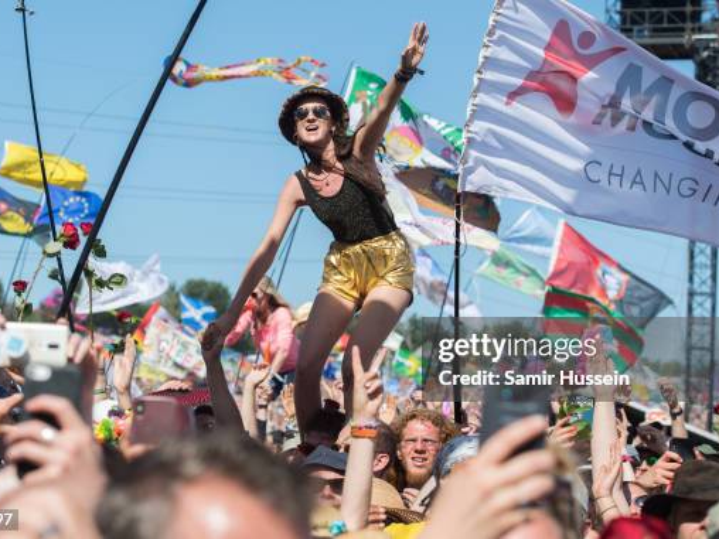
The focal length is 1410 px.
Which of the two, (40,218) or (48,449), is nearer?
(48,449)

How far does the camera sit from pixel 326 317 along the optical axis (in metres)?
6.24

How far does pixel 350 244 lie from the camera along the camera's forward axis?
6.28m

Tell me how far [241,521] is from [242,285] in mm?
4477

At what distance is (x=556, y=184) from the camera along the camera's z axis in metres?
8.09

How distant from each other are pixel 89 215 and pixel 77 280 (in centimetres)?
1329

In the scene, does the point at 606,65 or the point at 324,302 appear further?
the point at 606,65

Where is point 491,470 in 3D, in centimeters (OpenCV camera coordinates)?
(18, 27, 187)

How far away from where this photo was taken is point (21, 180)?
21.3 m

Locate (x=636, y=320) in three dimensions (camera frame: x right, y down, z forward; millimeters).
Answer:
(3957, 729, 20154)

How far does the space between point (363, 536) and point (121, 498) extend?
150cm

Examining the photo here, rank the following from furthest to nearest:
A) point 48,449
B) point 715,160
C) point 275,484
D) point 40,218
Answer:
1. point 40,218
2. point 715,160
3. point 48,449
4. point 275,484

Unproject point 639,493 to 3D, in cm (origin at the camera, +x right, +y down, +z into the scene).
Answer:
(127, 101, 639)

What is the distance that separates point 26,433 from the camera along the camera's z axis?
2.23 meters

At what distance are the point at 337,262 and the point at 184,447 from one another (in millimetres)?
4525

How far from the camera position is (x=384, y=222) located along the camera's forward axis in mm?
6302

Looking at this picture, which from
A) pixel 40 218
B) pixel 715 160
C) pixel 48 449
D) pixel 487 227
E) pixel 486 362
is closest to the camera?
pixel 48 449

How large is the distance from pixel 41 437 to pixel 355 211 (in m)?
4.06

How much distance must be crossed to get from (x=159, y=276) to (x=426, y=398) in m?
19.2

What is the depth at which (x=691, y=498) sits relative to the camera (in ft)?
14.1

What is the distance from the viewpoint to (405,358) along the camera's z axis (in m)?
29.7

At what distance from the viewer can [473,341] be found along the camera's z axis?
6.56 metres
